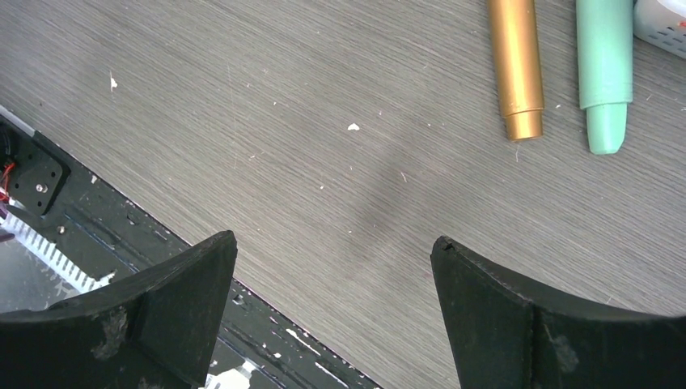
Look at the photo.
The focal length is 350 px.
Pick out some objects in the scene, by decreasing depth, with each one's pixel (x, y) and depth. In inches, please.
1. bronze metallic marker: [513, 23]; 10.3 in
2. mint green marker: [604, 27]; 9.7 in

